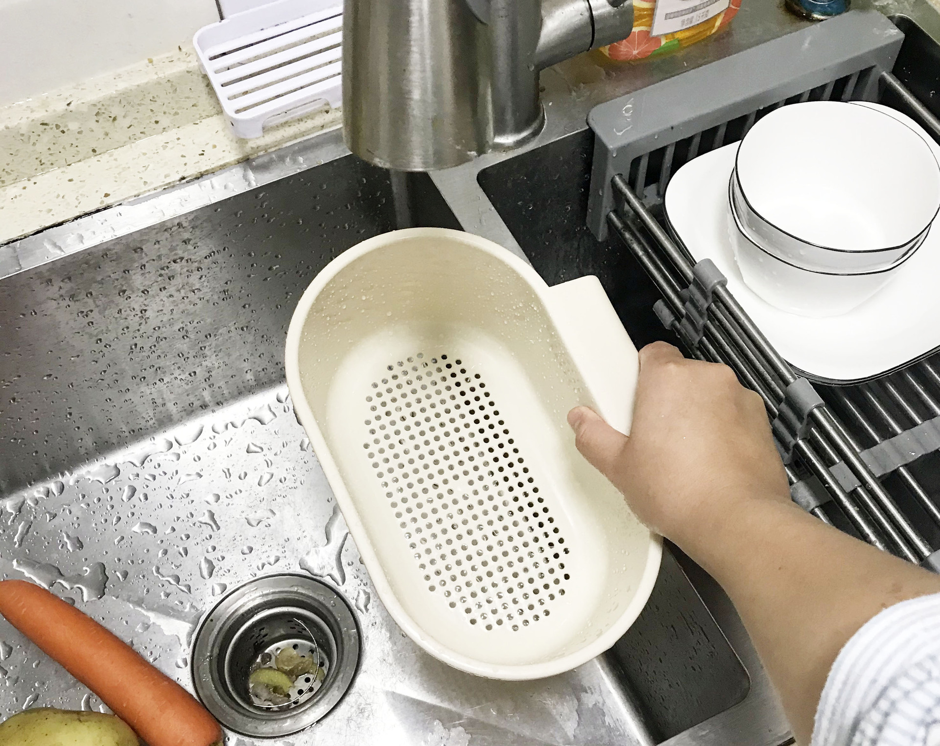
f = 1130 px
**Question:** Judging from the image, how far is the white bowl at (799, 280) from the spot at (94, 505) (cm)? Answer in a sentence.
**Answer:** The distance from the white bowl at (799, 280) to the spot at (94, 505) is 47.7 cm.

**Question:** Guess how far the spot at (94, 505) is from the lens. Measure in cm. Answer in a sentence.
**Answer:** The camera sees the spot at (94, 505) at a depth of 75.7 cm.

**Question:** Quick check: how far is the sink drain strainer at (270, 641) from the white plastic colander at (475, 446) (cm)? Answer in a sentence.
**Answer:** The actual distance between the sink drain strainer at (270, 641) and the white plastic colander at (475, 446) is close to 19.5 cm.

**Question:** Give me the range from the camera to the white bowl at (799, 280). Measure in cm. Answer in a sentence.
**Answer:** The white bowl at (799, 280) appears at a camera distance of 58.2 cm.

